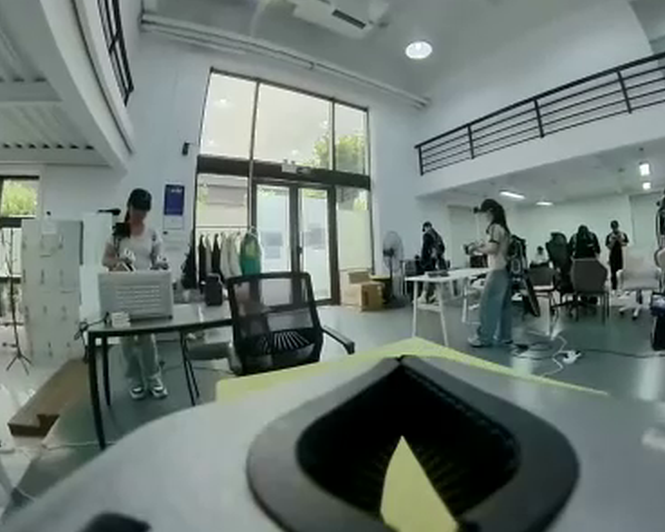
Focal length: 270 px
The camera is separated from point 150,346 by 2.05 metres.
The camera is separated from point 472,87 by 4.47 metres.
The camera is separated from point 221,55 by 4.02 metres.
